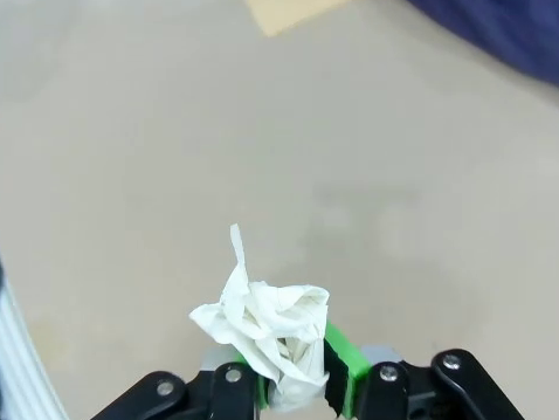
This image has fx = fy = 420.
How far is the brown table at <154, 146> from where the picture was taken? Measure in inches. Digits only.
14.1

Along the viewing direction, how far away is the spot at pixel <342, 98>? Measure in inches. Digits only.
13.2

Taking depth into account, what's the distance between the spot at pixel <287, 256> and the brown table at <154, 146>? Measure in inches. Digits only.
5.8

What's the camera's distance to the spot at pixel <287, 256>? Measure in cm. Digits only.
33.1

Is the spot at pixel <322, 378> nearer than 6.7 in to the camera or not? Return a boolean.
True

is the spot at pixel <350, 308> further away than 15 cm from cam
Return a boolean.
True

